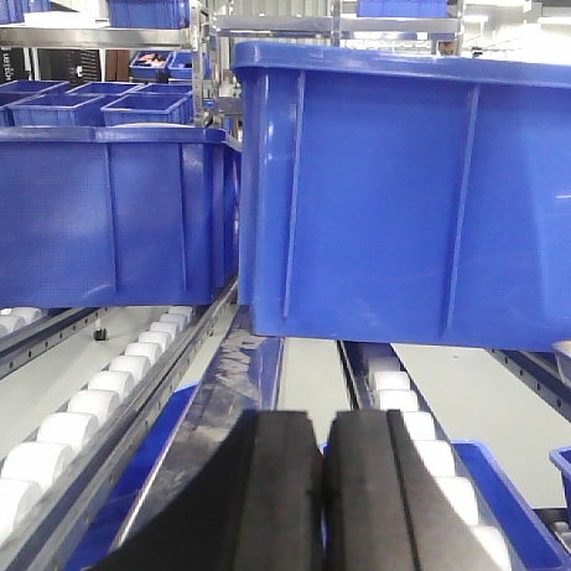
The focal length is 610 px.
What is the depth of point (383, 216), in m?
0.367
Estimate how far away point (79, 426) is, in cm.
35.1
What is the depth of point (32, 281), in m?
0.579
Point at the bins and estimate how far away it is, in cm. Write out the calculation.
Location: (476, 200)
Endpoints: (470, 345), (485, 61)
Apparent size = √((485 - 470)² + (345 - 61)²) = 284 px
Actual size ≈ 17.1 cm
Depth = focal length · actual size / apparent size = 610 · 17.1 / 284 = 36.7 cm
